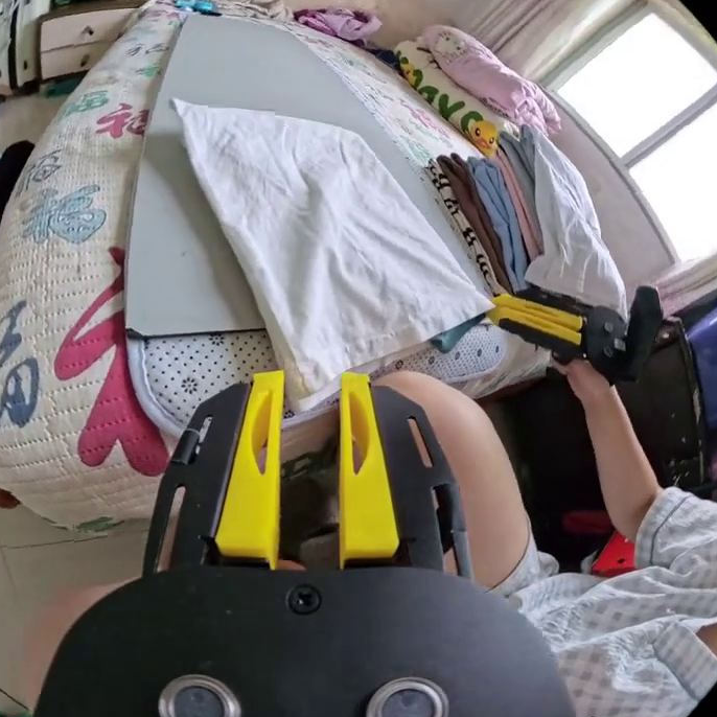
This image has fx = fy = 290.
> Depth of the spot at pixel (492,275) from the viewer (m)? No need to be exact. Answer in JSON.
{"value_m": 0.54}
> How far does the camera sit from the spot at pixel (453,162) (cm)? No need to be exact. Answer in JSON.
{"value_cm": 58}
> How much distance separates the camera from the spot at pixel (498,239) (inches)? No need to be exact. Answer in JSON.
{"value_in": 22}
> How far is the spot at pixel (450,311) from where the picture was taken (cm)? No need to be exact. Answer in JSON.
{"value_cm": 35}
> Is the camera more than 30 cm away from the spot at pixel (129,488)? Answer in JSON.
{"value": false}
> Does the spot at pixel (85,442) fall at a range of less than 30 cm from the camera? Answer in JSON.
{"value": true}
